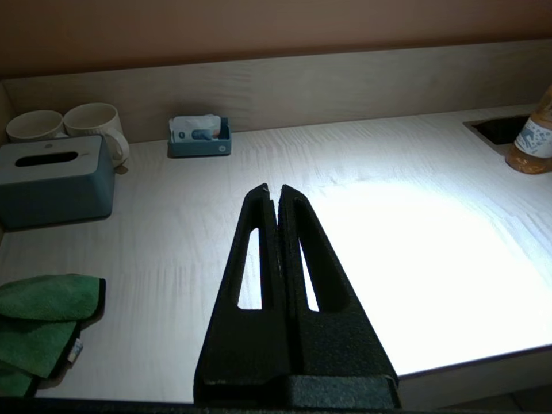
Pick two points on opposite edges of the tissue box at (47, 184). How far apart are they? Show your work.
Real size ≈ 13.1 cm
Opposite edges: (42, 141), (52, 225)
Size in the image = √((52 - 42)² + (225 - 141)²) = 85 px
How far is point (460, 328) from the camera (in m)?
0.449
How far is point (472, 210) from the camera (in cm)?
60.1
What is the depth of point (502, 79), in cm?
80.6
